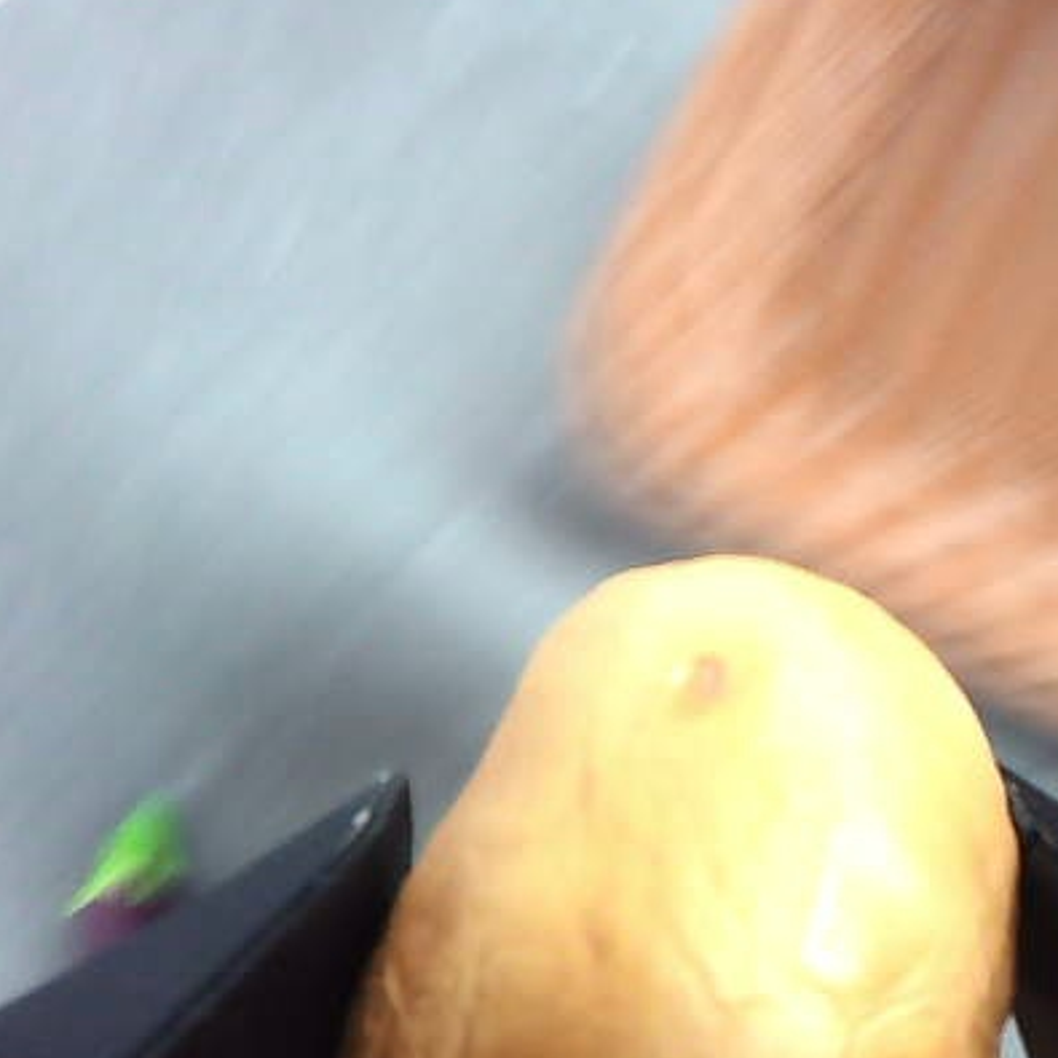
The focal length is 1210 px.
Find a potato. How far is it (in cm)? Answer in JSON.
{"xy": [700, 917], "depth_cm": 8.5}
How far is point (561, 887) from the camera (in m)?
0.09
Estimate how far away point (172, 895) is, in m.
0.39
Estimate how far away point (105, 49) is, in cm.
57.7
